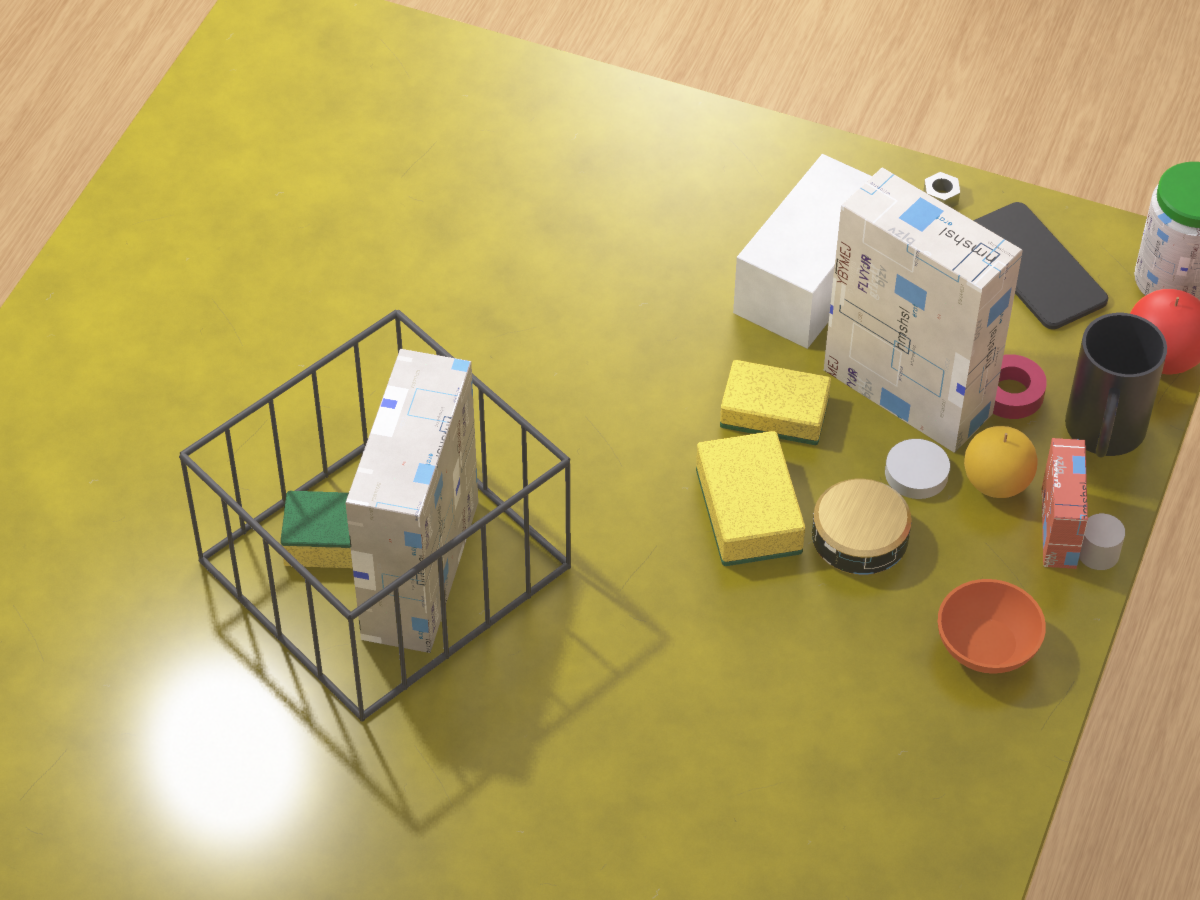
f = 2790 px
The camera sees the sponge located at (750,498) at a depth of 8.0 feet.
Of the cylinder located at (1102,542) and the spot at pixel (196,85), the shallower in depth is the cylinder located at (1102,542).
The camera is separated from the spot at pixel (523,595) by 7.9 feet.
